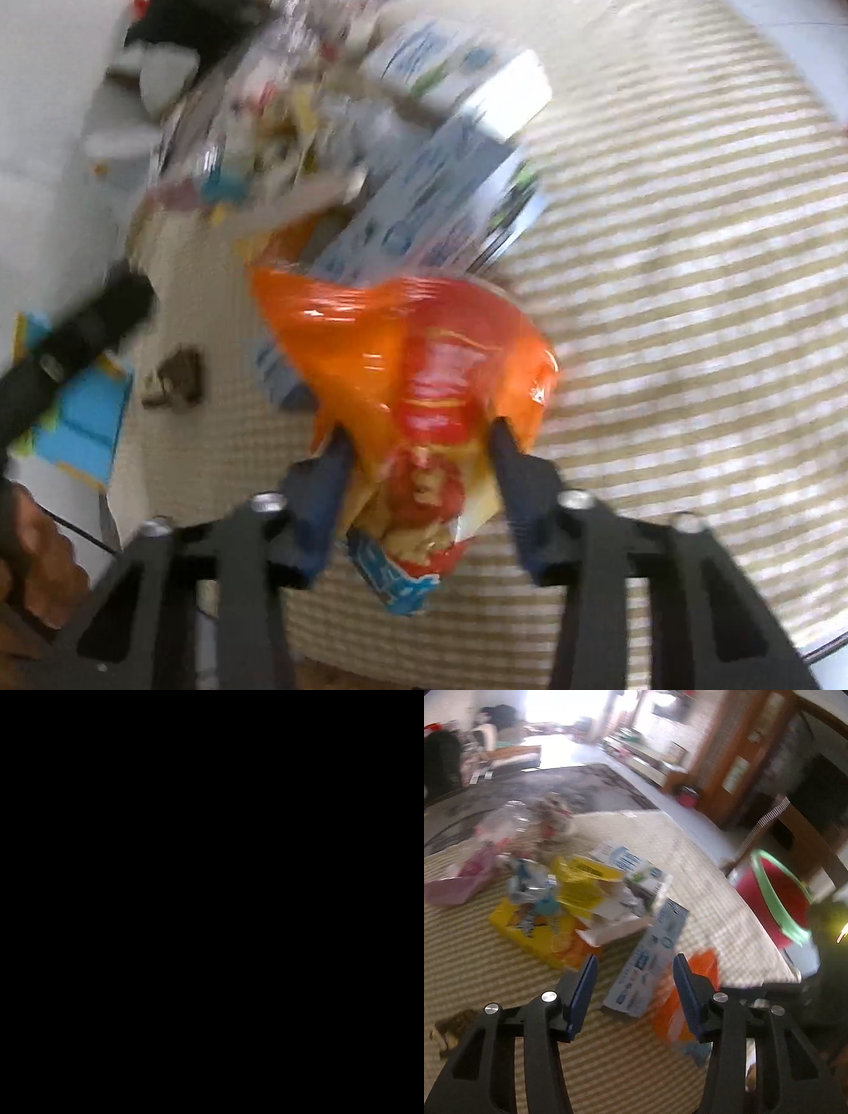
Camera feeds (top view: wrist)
Taking depth into account, what's the distance between the mat @ x=709, y=312 and the light-blue carton @ x=425, y=217? Answer: 11.7 cm
Is the camera more than 7 cm away from the mat @ x=709, y=312? True or false? Answer: True
How far away does the light-blue carton @ x=425, y=217 sit from the point where this was shot? Answer: 14.0 cm
In this image, is the point at x=634, y=606 over 5.7 cm away from the camera? True or false? Answer: True
